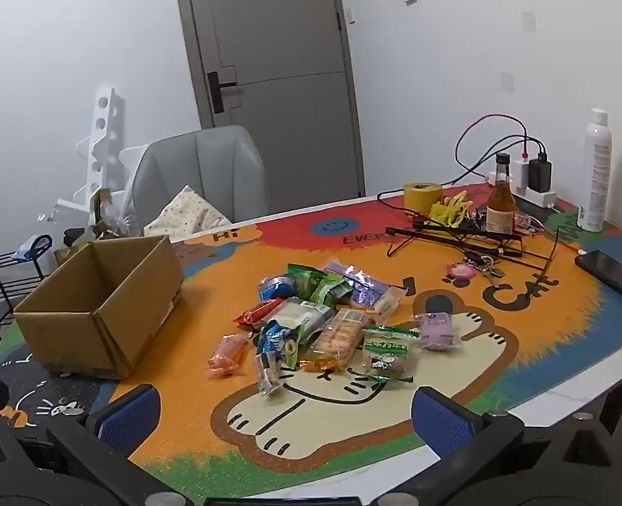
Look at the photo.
Given the surface at 619,216 and the surface at 211,357, return the one closer to the camera.
the surface at 211,357
how far away is the surface at 619,216 from the surface at 32,42
Measure in inches.
105.2 inches
What distance is the surface at 477,21 from the camera at in inches?
38.5 inches
distance camera the surface at 461,430
Measure in inches.
3.7 inches
How far is the surface at 211,357 located from the surface at 51,263 in inches?
81.8 inches
So how far away from us is the surface at 32,42 in this picture in inches?
64.0 inches
Depth of the surface at 51,263 from the viewer in inches?
77.4 inches
